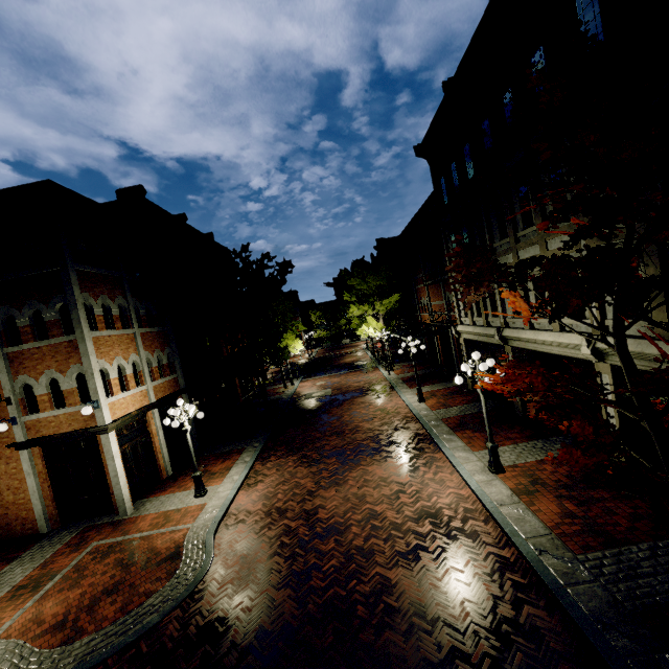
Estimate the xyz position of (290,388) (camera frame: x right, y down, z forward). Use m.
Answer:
(-3.98, 4.83, 30.00)

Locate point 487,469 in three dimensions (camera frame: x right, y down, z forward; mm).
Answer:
(4714, 4167, 10297)

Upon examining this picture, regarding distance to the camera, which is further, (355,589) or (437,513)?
(437,513)

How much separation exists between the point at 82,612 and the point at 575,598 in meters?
10.5

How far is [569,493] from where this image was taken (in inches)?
334

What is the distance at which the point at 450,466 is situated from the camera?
36.8 feet

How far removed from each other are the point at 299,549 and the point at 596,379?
919 centimetres

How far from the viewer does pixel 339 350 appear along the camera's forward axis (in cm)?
5494

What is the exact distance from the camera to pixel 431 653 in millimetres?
5461

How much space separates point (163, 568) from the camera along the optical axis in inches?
351

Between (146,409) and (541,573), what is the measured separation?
47.9 feet

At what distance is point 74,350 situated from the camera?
11.9 meters

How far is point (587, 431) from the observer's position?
4.45 m

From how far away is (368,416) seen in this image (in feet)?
59.6

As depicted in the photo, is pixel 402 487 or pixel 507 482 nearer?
pixel 507 482

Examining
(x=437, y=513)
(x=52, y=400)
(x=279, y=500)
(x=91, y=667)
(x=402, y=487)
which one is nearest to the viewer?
(x=91, y=667)

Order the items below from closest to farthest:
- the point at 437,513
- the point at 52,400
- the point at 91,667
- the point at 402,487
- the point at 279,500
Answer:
the point at 91,667 < the point at 437,513 < the point at 402,487 < the point at 279,500 < the point at 52,400

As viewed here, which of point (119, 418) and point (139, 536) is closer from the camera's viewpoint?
point (139, 536)

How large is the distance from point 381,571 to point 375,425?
921 centimetres

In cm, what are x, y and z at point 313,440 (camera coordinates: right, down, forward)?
(-104, 515, 1623)

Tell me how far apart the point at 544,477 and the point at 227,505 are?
388 inches

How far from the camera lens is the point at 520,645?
5.32 m

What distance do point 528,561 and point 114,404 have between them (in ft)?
45.0
